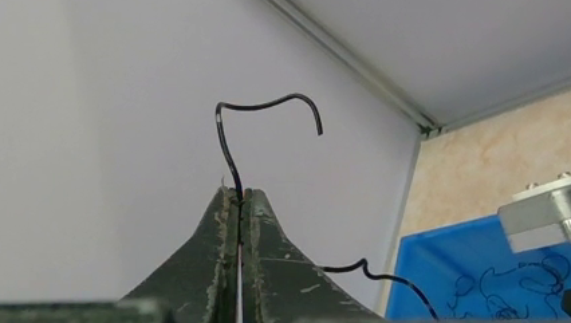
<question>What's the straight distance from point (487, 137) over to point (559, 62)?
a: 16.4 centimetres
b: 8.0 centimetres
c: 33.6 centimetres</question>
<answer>a</answer>
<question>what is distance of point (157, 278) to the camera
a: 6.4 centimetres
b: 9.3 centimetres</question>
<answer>b</answer>
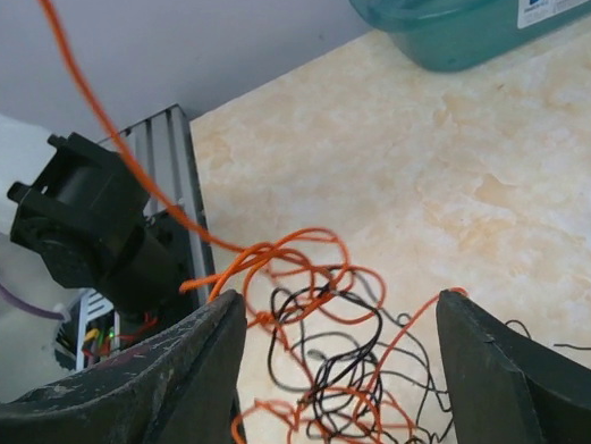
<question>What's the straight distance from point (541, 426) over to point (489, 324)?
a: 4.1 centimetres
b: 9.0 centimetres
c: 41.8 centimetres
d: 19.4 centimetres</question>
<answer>a</answer>
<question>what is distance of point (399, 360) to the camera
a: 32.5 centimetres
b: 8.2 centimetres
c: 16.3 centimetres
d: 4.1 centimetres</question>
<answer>a</answer>
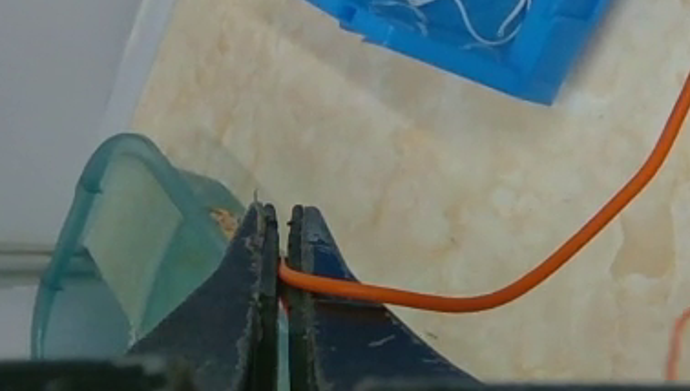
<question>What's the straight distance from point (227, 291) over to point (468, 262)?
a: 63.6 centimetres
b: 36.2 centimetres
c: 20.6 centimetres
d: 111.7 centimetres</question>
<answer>b</answer>
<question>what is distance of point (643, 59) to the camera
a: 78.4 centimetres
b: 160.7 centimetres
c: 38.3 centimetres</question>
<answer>c</answer>
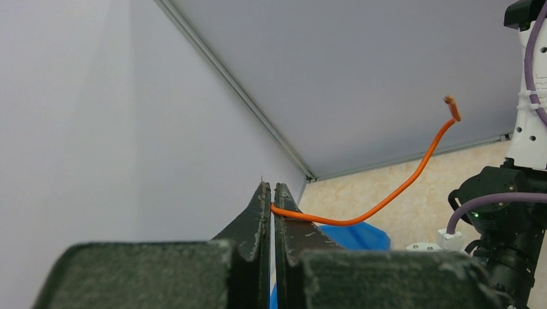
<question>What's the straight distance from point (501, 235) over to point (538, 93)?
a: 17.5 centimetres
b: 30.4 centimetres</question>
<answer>a</answer>
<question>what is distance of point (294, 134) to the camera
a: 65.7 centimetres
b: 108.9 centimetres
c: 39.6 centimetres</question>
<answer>b</answer>
